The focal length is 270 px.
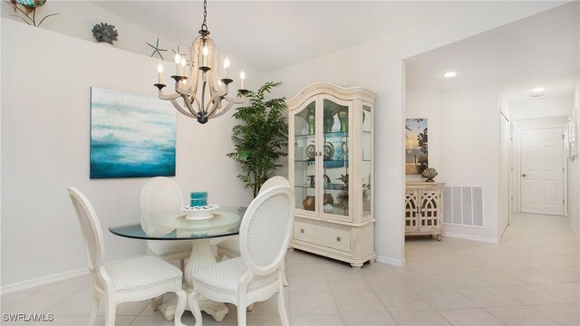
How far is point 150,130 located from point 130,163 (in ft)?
1.42

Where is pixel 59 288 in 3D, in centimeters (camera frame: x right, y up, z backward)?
(-206, -112, -245)

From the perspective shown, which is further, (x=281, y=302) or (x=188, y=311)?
(x=188, y=311)

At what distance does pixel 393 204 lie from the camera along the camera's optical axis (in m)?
3.09

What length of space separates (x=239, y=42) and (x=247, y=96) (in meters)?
0.73

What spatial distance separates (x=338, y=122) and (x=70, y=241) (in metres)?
3.03

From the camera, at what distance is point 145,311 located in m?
2.05

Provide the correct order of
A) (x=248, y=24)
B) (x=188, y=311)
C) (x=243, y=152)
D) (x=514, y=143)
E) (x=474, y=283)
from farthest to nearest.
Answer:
(x=514, y=143) > (x=243, y=152) > (x=248, y=24) > (x=474, y=283) > (x=188, y=311)

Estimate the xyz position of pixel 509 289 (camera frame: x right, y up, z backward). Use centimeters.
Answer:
(195, -112, -243)

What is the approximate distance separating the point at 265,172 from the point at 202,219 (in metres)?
1.98

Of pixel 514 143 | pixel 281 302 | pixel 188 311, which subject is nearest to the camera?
pixel 281 302

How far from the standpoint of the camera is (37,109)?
8.25ft

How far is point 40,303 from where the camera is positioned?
7.14 feet

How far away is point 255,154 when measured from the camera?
12.7 ft

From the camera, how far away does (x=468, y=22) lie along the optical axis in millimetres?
2541

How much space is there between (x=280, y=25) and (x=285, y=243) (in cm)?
252

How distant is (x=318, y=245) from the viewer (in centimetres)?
323

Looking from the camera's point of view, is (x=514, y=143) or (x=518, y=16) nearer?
(x=518, y=16)

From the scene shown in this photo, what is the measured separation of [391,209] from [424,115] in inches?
82.5

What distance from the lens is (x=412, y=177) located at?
4.45 meters

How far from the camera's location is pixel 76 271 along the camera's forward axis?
274 centimetres

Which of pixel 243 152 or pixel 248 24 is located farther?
pixel 243 152

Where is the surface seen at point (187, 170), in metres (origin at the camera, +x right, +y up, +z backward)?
(-1.34, -0.10, -3.57)
